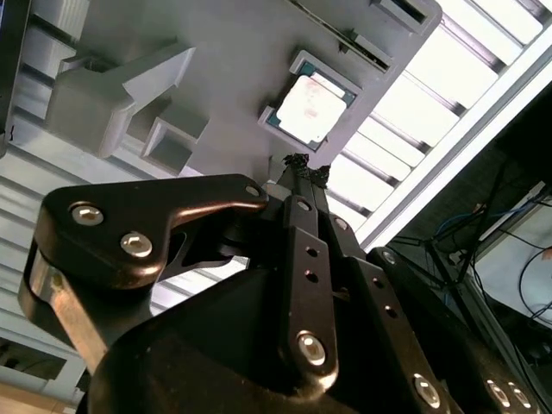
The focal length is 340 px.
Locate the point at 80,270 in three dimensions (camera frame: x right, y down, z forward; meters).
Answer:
(-0.039, 0.013, 0.069)

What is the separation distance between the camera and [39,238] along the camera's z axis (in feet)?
0.24

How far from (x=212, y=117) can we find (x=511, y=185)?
1.27 m

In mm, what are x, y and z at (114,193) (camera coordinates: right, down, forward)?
(-39, -3, 84)

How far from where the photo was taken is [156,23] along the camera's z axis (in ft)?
0.81

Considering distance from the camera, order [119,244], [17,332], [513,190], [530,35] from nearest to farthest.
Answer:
[119,244]
[530,35]
[17,332]
[513,190]

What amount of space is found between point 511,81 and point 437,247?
116.5 centimetres

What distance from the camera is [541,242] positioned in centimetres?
120.9

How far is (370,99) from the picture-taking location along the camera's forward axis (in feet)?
0.89

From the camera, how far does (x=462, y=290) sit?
3.497 ft

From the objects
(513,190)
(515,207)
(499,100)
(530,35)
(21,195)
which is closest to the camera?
(530,35)

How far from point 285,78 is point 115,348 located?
243 millimetres

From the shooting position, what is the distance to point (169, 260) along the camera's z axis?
9.8cm

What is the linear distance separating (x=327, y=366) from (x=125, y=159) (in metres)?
0.30

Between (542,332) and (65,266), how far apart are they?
2067 mm

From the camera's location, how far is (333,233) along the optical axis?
0.12 metres

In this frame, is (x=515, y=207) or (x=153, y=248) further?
(x=515, y=207)

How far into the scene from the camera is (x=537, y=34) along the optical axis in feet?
0.81

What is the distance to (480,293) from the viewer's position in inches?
44.08

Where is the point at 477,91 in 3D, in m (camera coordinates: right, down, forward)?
(0.162, -0.091, 0.271)

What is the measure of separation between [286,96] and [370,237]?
0.566 ft

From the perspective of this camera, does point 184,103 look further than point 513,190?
No
